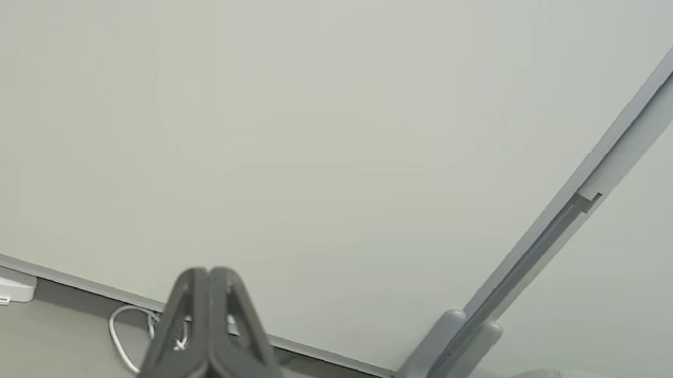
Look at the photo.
> What's the extra depth of the spot at pixel [411, 370] beyond the spot at pixel [418, 27]? Answer in a sentence.
Relative to the camera, the spot at pixel [411, 370] is deeper than the spot at pixel [418, 27] by 25.7 centimetres.
> Which is nearer to us in this shot, the spot at pixel [617, 372] or the spot at pixel [372, 219]? Answer in a sentence.
Between the spot at pixel [617, 372] and the spot at pixel [372, 219], the one more in the foreground is the spot at pixel [372, 219].
> In terms of distance to the camera, which is greater: the spot at pixel [600, 159] or the spot at pixel [290, 80]? Answer in a sentence.
From the camera's viewpoint, the farther of the spot at pixel [600, 159] and the spot at pixel [290, 80] is the spot at pixel [600, 159].
> If I'm looking through this camera, how far away is the spot at pixel [287, 284]? Answer in a sentence.
Looking through the camera, the spot at pixel [287, 284] is about 82.6 centimetres away.
